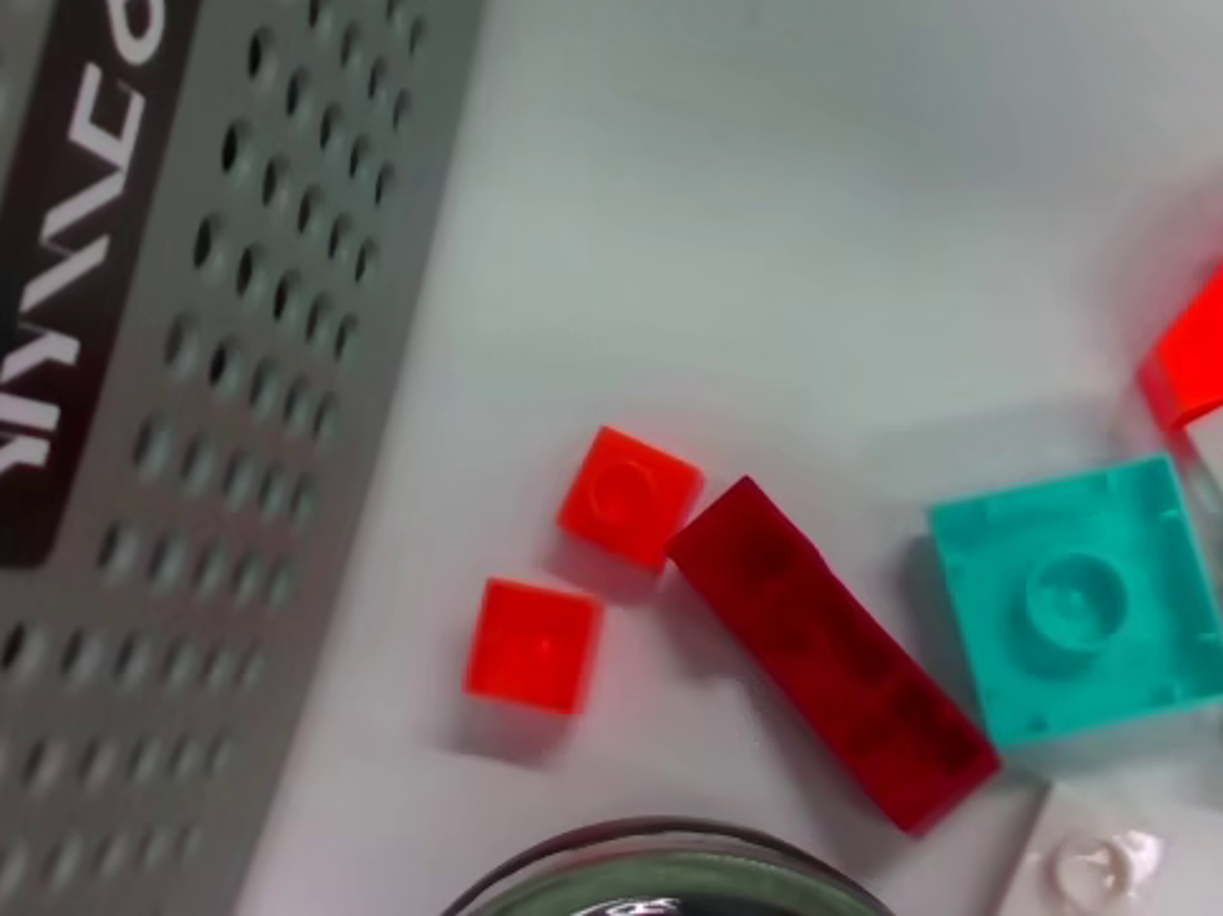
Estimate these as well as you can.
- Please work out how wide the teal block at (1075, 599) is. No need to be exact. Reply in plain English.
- The real width of the teal block at (1075, 599) is roughly 3 centimetres.
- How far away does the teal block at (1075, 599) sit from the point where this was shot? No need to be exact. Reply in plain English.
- From the viewpoint of this photo, the teal block at (1075, 599) is 20 centimetres away.
